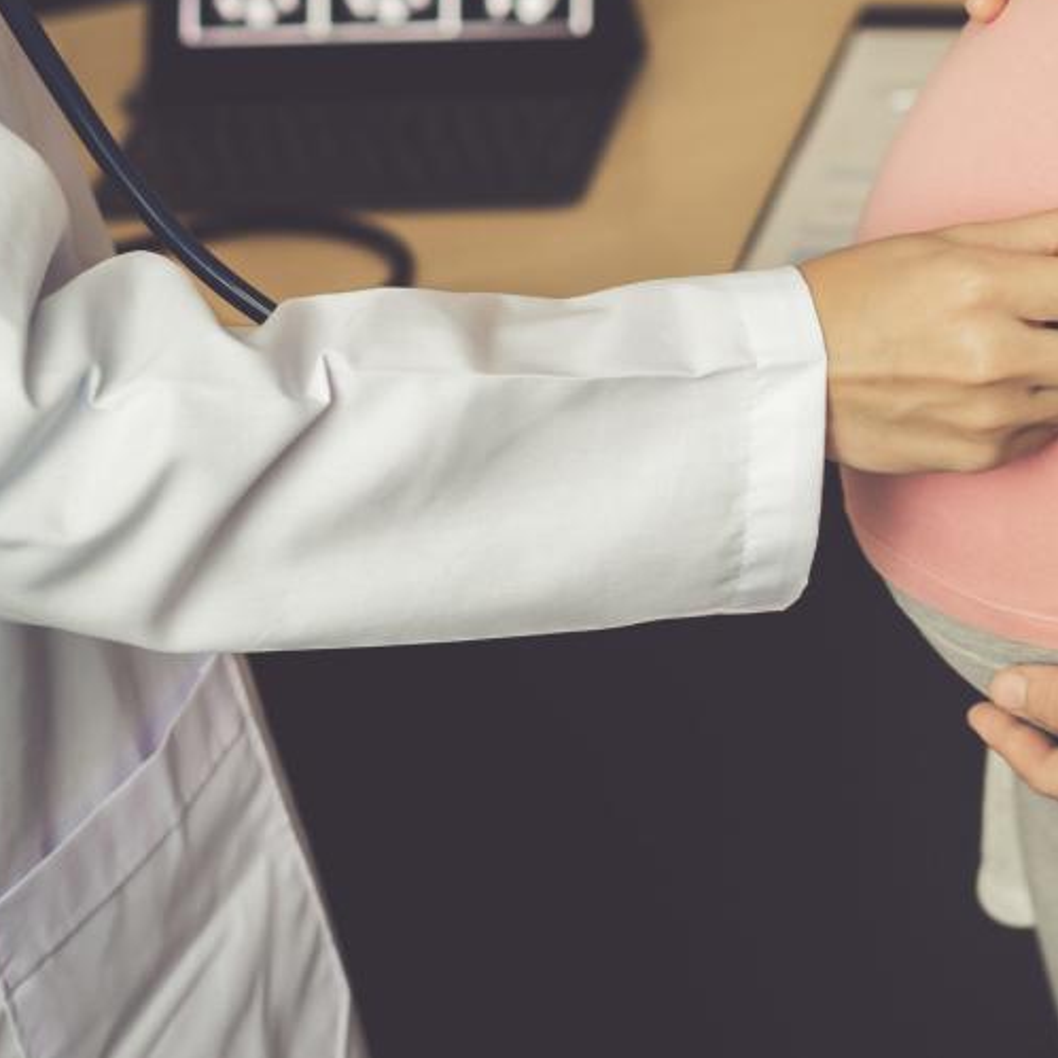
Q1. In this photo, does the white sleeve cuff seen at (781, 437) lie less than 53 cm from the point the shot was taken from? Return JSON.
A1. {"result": false}

